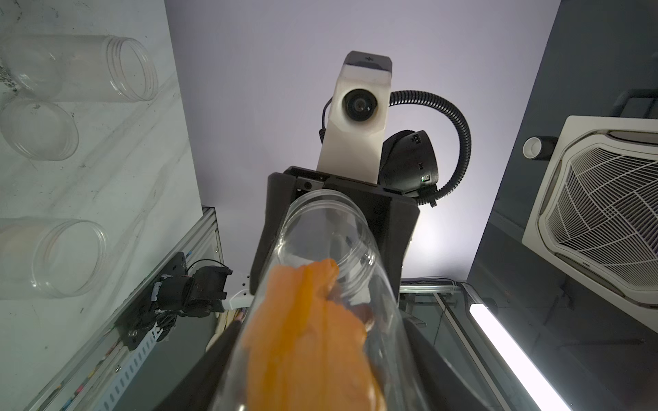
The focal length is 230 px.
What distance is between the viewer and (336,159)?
0.591 feet

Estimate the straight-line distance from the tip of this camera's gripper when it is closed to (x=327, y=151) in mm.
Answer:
120

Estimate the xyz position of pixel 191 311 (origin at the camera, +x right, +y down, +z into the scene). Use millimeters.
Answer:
(-264, 202, 460)

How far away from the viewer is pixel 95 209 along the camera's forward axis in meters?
0.347

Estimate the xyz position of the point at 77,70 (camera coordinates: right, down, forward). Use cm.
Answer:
(-26.6, -13.4, 24.9)

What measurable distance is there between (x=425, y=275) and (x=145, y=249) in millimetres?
877

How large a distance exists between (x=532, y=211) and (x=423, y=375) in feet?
7.928

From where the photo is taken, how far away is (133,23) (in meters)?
0.416

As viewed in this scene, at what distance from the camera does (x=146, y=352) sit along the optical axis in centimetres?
45.5

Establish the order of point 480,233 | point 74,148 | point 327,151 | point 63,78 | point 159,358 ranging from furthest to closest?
point 480,233, point 159,358, point 74,148, point 63,78, point 327,151

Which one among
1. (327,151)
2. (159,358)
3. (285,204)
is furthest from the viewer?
(159,358)

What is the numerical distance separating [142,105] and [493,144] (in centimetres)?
90.3

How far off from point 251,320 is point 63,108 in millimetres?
414

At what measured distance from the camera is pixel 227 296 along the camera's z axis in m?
0.459

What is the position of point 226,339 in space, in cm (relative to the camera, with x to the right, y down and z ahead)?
(-3.4, 4.5, 8.2)

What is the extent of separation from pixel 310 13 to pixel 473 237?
2.741 feet

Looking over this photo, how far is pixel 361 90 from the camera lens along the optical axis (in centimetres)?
13.5

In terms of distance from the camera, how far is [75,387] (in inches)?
12.55

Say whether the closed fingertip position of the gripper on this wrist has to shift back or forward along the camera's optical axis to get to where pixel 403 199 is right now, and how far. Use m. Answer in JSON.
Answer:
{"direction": "forward", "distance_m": 0.074}

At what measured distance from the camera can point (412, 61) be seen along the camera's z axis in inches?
24.19

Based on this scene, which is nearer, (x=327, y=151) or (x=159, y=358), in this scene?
(x=327, y=151)

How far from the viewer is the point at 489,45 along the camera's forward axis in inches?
23.80

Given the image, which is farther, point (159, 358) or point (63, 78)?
point (159, 358)

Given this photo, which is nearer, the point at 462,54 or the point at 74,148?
the point at 74,148

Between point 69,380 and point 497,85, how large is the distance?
103.8 cm

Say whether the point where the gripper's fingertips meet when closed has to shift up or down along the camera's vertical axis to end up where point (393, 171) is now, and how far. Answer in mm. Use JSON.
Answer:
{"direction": "up", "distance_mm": 82}

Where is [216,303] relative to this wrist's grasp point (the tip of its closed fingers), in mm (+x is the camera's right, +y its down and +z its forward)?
(-210, 135, 359)
